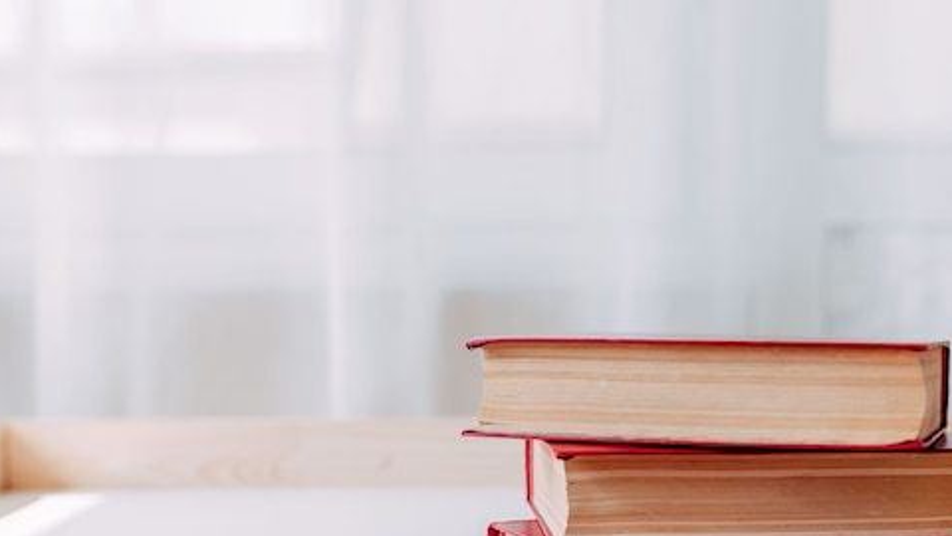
The range from the camera to the stack of red books at 740,497 is 65.0 centimeters.
